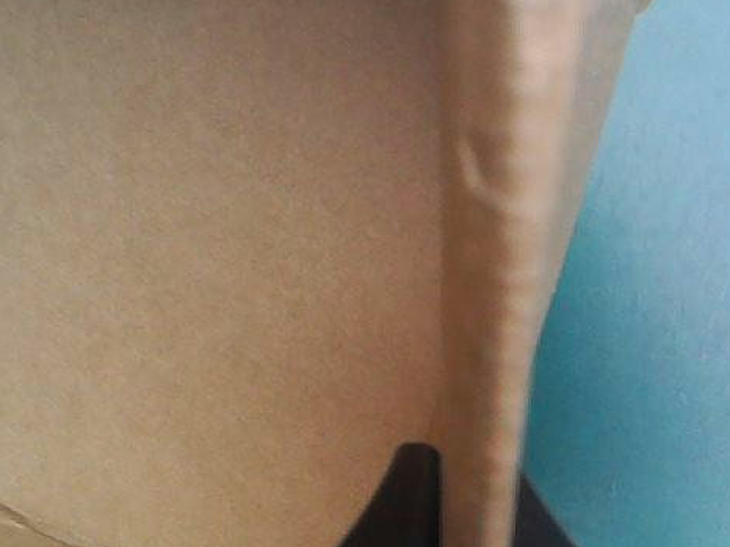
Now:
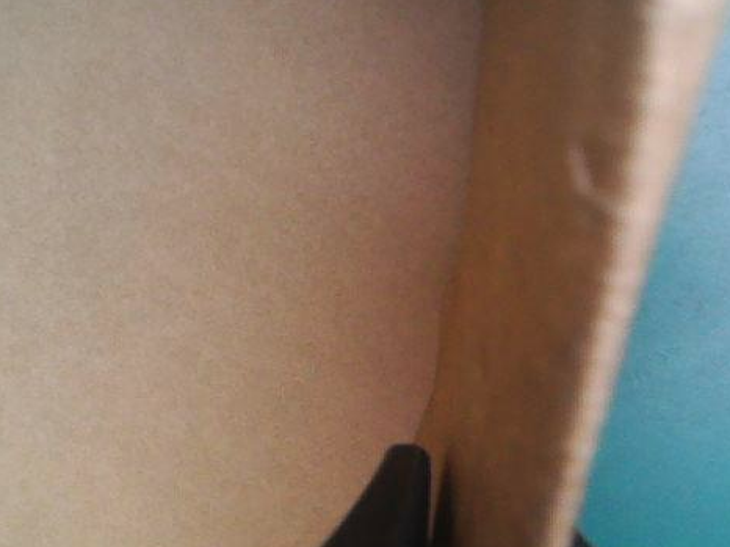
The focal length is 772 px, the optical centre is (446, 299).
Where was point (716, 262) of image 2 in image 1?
out of view
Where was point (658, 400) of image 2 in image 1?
[720, 484]
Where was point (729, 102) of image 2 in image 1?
out of view
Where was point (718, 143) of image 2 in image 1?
out of view
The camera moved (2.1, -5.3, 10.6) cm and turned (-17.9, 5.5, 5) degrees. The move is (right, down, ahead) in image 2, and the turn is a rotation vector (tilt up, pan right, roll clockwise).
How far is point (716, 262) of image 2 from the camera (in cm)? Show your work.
In image 1: out of view, so can't triangulate
Depth by eye ~ 16.8 cm
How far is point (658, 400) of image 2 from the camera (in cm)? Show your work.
In image 1: (720, 484)
Lens distortion: small
Corrected for the turn = (720, 484) rotated by (17.9, -5.5, -5) degrees = (638, 218)
Shift in y = 218 - 400 = -182 px
Pixels from centre = 218 - 299 = -81 px
Depth = (focal length * move down - pixels from centre * move ahead) / shift = (772 * (-5.3) - (-81) * 10.6) / (-182) = (-4091.6 - (-858.6)) / (-182) = -3233 / (-182) = 17.8 cm
